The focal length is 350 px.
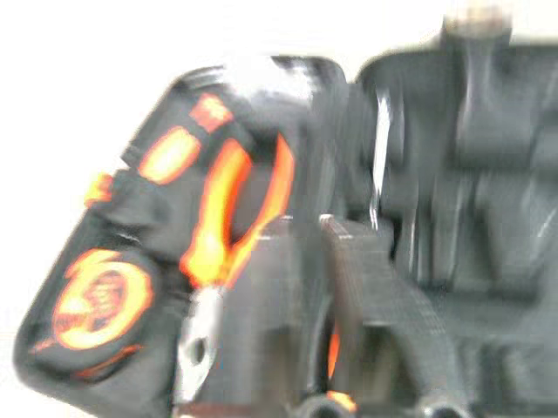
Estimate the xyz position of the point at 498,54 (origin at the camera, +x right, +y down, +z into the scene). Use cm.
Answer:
(12.7, -9.0, 19.5)

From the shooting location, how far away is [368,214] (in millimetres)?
169

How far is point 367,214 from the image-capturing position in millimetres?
169

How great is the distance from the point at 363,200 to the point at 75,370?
0.157m

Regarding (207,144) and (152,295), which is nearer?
(152,295)

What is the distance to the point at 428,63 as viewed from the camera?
0.201 meters

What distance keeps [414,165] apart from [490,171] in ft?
0.120

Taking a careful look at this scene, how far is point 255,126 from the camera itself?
20.9cm

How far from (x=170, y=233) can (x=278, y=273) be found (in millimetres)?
132

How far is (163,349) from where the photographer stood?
0.508 feet

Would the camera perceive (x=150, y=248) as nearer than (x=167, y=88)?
Yes

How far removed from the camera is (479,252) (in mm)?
147

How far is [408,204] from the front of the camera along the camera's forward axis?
16.4cm

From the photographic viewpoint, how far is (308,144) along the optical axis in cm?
19.3

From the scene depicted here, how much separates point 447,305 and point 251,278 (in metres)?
0.111

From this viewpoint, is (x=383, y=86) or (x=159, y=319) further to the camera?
(x=383, y=86)

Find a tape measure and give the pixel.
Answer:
[96, 292]

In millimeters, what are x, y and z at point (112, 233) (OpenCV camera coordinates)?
(-95, 14, 196)
